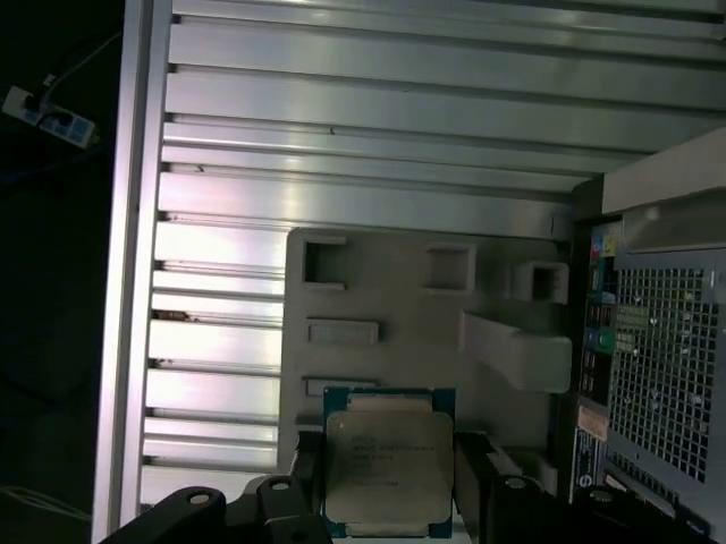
Could you check if the surface at (x=50, y=226) is closer to the camera than 200 cm?
Answer: yes
Find the distance between the surface at (x=28, y=202) and the surface at (x=74, y=110). Give it in cm.
Answer: approximately 25.3 cm
What's the z-distance of the surface at (x=250, y=59) from the camera? Give it in cm.
Answer: approximately 35.2 cm
How far is the surface at (x=209, y=93) from where the picture was taken? Give it in cm.
Answer: approximately 35.2 cm
What distance separates the surface at (x=159, y=271) from the camera? Give it in cm.
Answer: approximately 35.5 cm
10 cm — is the surface at (x=695, y=416) closer than that to the camera?
Answer: no
